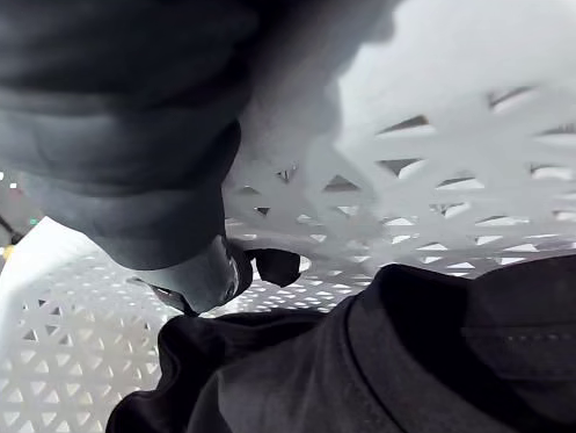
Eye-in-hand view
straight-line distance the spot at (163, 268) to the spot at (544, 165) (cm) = 8
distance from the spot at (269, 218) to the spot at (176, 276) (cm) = 3
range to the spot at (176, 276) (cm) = 8
